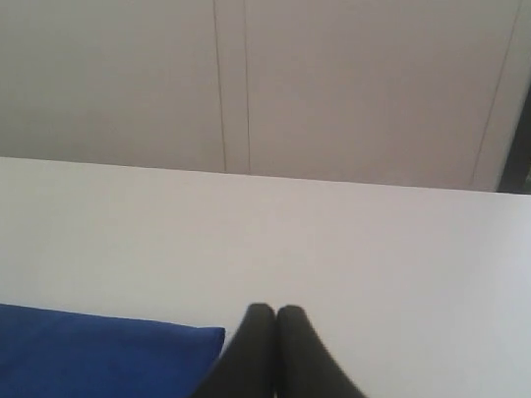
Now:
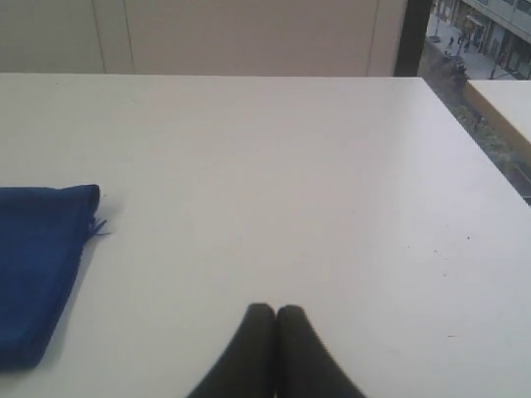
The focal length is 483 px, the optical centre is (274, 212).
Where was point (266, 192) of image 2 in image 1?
[379, 341]
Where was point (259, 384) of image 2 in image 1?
on the gripper
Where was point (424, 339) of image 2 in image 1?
out of view
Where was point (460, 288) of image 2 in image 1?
out of view
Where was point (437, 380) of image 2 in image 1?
out of view
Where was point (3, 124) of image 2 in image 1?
[146, 228]
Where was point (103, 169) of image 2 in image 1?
[229, 293]
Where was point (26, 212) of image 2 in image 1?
[166, 346]
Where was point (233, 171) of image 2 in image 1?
[347, 310]
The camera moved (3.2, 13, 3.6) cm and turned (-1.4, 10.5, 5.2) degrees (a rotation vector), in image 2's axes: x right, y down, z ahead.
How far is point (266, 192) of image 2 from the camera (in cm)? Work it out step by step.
Match in image 1: (379, 341)
Lens distortion: small
Without the rotation = (379, 341) rotated by (1.4, -10.5, -5.2) degrees = (299, 320)
Disparity in y = 320 - 192 = 128 px
Pixels from centre = 320 - 212 = 108 px
Depth = (focal length * move down - pixels from centre * move ahead) / disparity = (483 * 13 - 108 * 3.6) / 128 = (6279 - 388.8) / 128 = 5890.2 / 128 = 46.0 cm
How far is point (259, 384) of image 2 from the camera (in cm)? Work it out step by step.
Match in image 1: it moves with the camera, so can't triangulate
Depth ~ 8.1 cm
